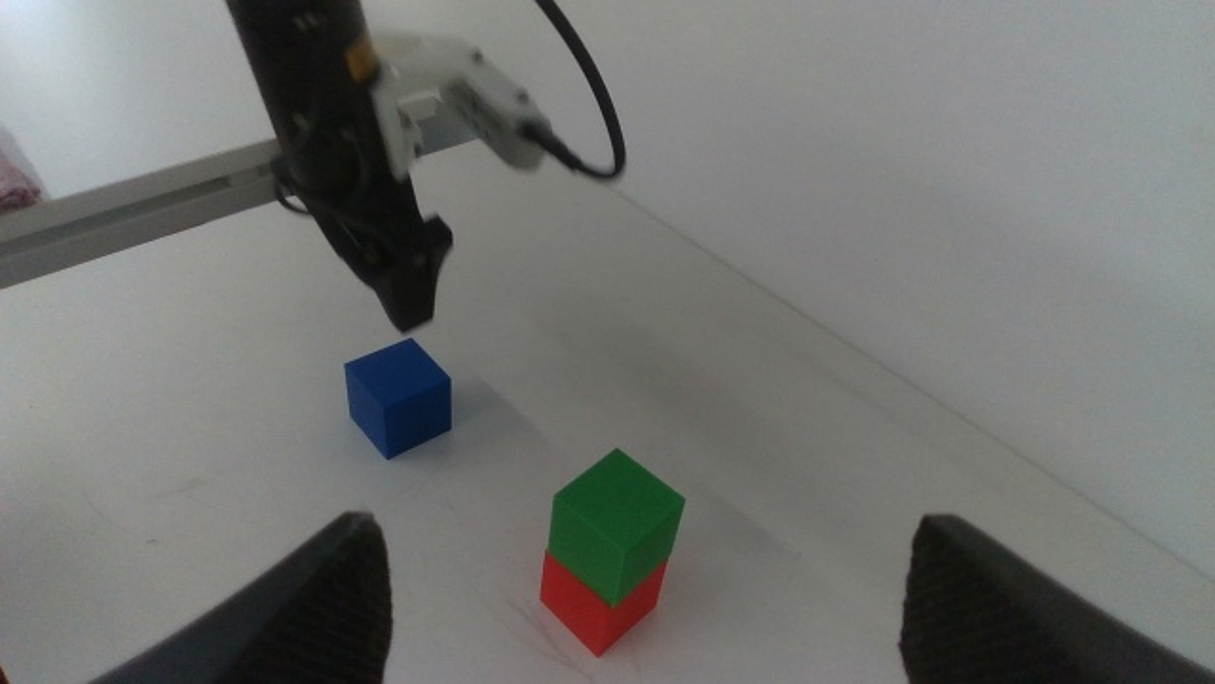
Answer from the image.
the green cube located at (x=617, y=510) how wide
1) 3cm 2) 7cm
2) 7cm
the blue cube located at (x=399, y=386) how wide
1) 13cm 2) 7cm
2) 7cm
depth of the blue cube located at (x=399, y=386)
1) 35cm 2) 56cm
2) 56cm
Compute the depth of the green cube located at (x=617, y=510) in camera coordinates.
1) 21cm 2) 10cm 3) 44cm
3) 44cm
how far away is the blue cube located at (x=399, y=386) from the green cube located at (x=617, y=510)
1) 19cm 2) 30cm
1) 19cm
